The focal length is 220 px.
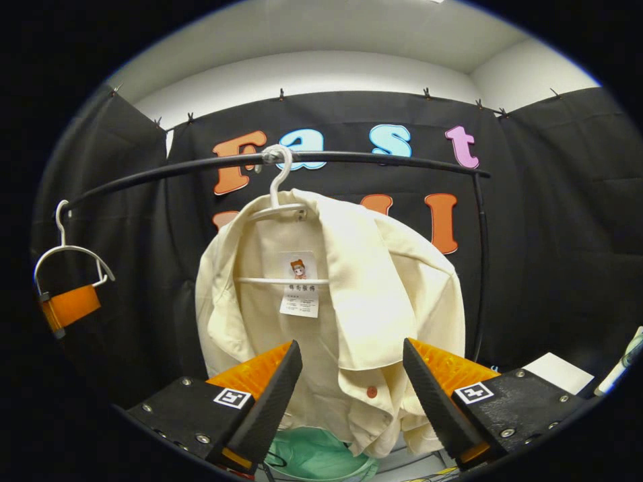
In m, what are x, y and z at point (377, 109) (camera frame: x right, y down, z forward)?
(0.282, -0.832, 0.959)

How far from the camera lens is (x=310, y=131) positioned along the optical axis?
973 millimetres

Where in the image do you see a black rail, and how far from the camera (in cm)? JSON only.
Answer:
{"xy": [345, 158], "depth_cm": 30.9}

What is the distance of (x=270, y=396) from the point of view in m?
0.07

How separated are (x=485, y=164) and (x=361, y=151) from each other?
72.0 cm

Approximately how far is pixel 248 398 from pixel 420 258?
0.19 meters

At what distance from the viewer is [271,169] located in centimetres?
95.3

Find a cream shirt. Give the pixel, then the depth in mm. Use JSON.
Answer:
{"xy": [351, 302], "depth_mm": 183}

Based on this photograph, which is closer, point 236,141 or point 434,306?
point 434,306

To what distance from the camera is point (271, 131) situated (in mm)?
991

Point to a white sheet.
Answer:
[560,373]

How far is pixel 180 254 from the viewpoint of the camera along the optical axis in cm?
91.2

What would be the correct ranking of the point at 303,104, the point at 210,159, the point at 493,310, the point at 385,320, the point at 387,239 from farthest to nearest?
1. the point at 303,104
2. the point at 493,310
3. the point at 210,159
4. the point at 387,239
5. the point at 385,320

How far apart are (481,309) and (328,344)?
0.37 m

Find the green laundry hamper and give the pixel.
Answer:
[311,457]

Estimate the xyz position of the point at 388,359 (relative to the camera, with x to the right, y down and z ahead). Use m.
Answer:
(0.057, 0.120, 0.160)

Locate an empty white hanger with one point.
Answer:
(72, 258)

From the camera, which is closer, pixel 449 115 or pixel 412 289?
pixel 412 289

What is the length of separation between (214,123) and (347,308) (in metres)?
1.43

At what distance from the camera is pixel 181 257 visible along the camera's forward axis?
91.6cm

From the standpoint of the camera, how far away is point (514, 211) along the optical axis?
832mm

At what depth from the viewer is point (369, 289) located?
185 millimetres
